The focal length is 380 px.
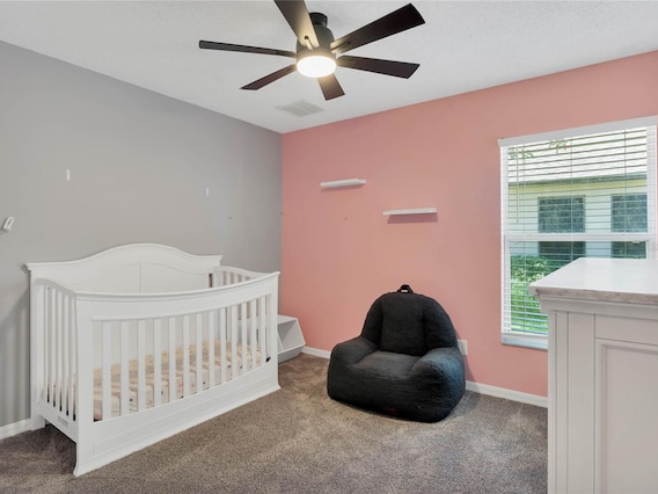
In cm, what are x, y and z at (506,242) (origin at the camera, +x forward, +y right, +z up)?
(310, 142, 3)

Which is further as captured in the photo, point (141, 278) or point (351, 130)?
point (351, 130)

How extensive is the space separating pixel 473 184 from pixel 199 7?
2.34m

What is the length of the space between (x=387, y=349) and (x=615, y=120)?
7.59 ft

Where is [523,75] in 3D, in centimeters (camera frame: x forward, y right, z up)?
(290, 145, 128)

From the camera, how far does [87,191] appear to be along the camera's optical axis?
2767 mm

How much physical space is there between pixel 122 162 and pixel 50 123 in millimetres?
519

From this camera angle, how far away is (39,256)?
2.52 metres

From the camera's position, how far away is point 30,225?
2.48m

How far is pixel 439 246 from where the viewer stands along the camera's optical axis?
11.1ft

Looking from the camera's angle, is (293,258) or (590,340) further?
(293,258)

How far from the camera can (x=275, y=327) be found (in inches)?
127

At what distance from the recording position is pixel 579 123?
9.06ft

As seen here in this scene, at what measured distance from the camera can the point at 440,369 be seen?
8.42 ft

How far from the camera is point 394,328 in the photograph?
321cm

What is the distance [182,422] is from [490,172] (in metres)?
2.92

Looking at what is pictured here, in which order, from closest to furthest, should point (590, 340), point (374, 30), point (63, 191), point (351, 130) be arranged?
1. point (590, 340)
2. point (374, 30)
3. point (63, 191)
4. point (351, 130)

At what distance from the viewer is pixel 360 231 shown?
3840mm

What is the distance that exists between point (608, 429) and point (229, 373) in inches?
94.6

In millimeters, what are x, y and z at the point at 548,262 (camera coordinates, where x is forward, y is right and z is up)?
(2955, 1671, -119)

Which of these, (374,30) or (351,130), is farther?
(351,130)

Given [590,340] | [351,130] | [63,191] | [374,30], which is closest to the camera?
[590,340]

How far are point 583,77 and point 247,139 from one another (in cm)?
293
